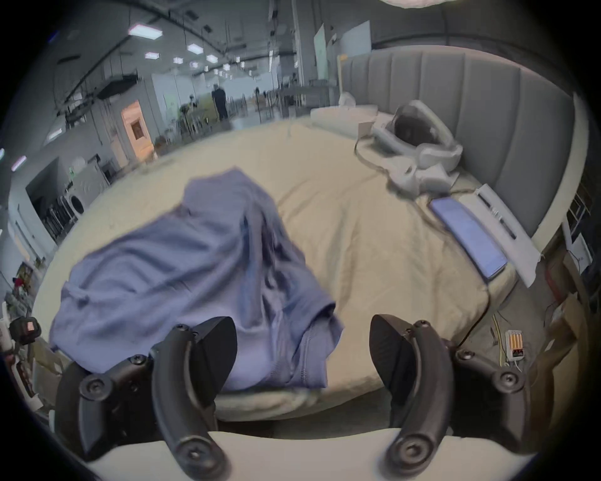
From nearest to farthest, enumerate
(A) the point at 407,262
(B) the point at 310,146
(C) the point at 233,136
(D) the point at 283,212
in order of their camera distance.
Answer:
(A) the point at 407,262
(D) the point at 283,212
(B) the point at 310,146
(C) the point at 233,136

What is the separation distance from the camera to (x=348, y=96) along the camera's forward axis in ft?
1.603

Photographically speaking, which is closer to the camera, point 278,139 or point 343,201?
point 343,201

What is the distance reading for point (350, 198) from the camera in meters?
0.268

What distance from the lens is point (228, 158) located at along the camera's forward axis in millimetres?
458

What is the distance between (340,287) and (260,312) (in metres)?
0.082

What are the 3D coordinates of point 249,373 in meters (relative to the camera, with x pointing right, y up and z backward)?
(-0.043, -0.112, -0.121)

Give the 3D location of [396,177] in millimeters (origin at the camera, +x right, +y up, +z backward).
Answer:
(169, 113, -274)

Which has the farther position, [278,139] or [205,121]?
[205,121]

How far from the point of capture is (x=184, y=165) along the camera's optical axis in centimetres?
50.3

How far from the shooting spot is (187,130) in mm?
4642

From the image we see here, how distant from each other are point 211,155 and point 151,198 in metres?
0.250

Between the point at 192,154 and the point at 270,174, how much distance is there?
0.504 meters

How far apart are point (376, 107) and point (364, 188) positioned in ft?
1.751

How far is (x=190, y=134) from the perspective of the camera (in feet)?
14.934

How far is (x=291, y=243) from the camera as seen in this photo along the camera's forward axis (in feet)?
0.694

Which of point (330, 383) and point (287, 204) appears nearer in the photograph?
point (330, 383)

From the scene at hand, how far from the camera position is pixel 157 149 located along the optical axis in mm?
4443

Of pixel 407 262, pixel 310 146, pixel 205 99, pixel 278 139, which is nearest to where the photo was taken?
pixel 407 262

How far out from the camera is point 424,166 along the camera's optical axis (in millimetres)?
308

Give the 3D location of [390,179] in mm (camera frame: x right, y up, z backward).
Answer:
(172, 117, -301)

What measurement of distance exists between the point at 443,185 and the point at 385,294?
27.1cm

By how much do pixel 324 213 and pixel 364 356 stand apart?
185mm
